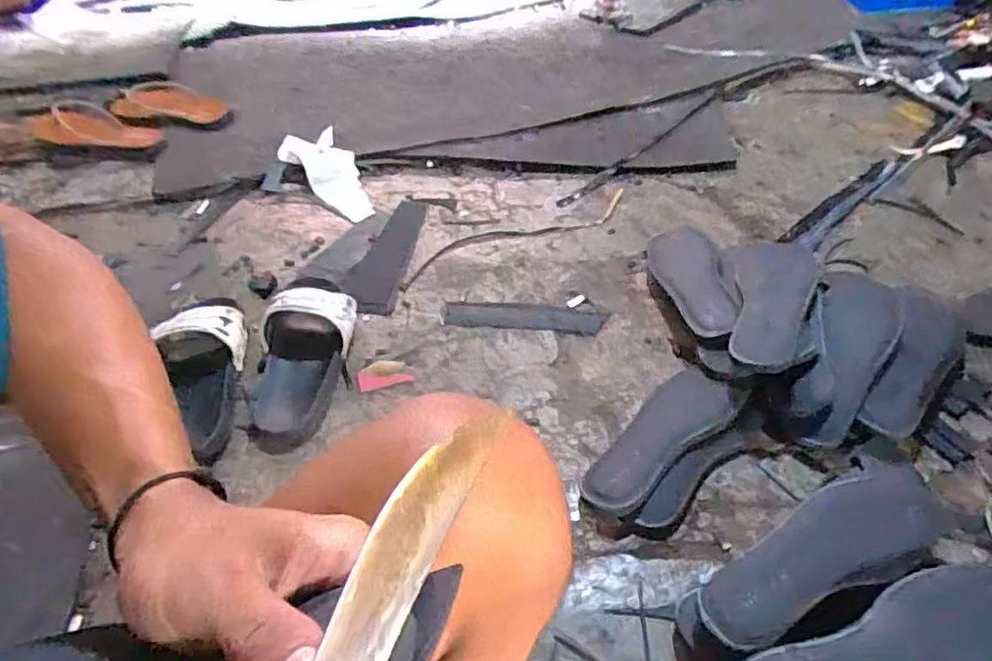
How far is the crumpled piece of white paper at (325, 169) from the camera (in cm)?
110.3
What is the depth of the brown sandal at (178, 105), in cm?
123.7
